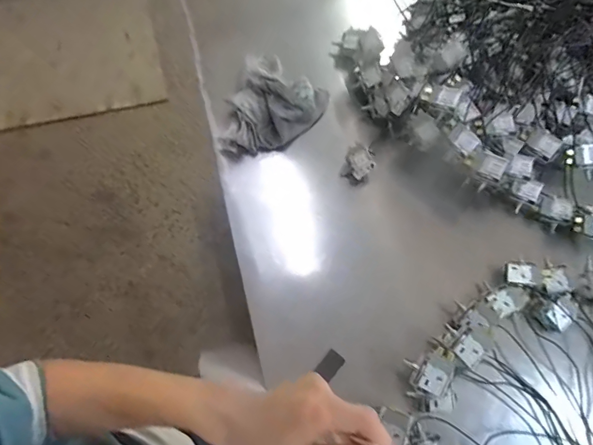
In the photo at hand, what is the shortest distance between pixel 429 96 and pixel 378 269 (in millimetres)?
280

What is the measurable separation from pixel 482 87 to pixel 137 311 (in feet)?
3.813

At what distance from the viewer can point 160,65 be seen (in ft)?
5.755

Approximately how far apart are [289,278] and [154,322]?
0.841m

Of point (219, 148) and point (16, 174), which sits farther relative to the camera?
point (16, 174)

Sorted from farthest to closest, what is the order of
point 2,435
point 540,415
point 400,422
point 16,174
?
point 16,174 > point 540,415 > point 400,422 > point 2,435

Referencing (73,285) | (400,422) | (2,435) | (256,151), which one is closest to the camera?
(2,435)

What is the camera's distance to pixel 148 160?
1474 millimetres

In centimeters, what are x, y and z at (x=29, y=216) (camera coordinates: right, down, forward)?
(-91.3, -2.1, 131.9)

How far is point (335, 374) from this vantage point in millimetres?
502

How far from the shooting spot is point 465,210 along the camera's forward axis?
25.80 inches

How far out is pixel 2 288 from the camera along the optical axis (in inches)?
50.06

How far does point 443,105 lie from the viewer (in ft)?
1.889

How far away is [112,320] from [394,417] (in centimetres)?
106.7

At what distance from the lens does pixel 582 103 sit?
2.198 ft

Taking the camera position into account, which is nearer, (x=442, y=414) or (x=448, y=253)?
(x=442, y=414)

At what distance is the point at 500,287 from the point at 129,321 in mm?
1116

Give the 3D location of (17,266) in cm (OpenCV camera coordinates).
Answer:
(-92.5, 14.5, 127.8)

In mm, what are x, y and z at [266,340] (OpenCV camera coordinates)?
(-41, 161, 527)

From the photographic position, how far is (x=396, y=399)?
48.9cm

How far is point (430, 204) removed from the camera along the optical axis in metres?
0.673

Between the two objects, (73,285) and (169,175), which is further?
(169,175)

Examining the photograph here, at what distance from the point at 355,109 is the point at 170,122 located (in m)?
1.058
